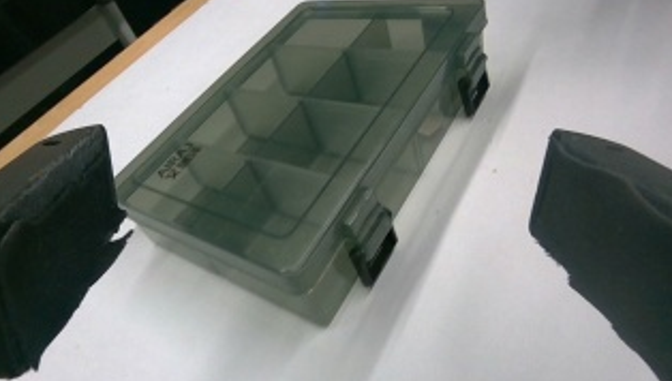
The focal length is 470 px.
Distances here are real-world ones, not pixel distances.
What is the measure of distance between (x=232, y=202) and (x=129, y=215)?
66 mm

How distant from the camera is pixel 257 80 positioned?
0.305 m

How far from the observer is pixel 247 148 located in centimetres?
30.4

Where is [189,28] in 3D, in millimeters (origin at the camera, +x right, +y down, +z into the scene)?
(-161, -177, 488)

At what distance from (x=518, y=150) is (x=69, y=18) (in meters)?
1.962

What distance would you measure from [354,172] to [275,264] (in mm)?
52

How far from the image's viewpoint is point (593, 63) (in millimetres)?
275

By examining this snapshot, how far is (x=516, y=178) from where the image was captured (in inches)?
9.12

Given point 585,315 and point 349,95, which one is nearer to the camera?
point 585,315

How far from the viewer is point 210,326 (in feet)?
0.714

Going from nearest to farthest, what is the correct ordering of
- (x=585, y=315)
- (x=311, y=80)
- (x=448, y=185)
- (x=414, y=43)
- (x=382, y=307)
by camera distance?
(x=585, y=315), (x=382, y=307), (x=448, y=185), (x=414, y=43), (x=311, y=80)

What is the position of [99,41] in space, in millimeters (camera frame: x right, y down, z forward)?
(-949, -596, 1750)

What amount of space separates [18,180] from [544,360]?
0.561 ft

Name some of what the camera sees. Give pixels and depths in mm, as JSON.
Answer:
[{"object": "box", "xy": [309, 144], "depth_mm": 265}]

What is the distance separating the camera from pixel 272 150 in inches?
9.43

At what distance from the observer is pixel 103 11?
1692mm

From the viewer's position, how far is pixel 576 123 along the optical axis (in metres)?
0.246

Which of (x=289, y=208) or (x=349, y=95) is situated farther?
(x=349, y=95)
